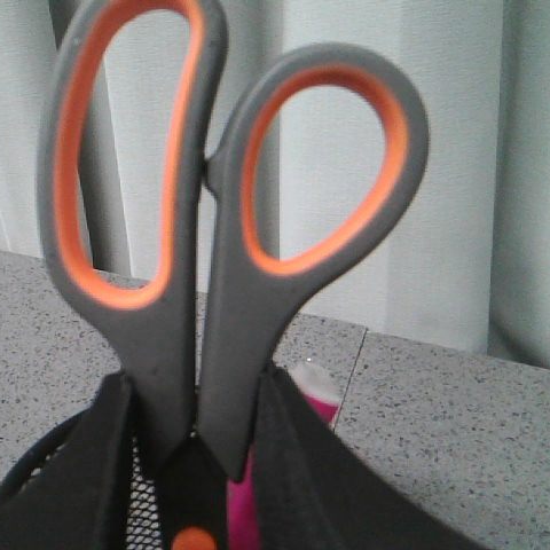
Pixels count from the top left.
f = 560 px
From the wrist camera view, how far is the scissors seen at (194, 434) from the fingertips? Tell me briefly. 1.1 cm, roughly.
